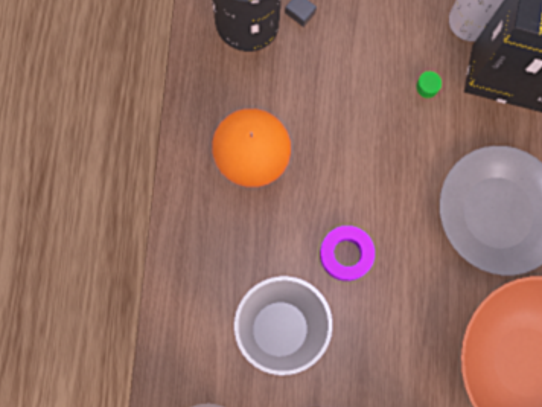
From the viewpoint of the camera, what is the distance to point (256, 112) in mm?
696

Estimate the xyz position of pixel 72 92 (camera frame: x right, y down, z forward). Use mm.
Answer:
(-433, -243, 1524)

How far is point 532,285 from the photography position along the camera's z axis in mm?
687

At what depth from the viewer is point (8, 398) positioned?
137.4 cm

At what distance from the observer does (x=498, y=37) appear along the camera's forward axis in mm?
672

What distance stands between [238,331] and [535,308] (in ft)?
1.12

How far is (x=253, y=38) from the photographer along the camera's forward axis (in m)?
0.75

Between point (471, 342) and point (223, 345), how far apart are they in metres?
0.27

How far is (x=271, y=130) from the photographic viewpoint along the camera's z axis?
685 millimetres

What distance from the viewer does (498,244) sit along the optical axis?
2.402ft

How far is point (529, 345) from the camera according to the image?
2.318 ft

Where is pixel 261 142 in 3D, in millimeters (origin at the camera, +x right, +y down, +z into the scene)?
(-9, -62, 678)
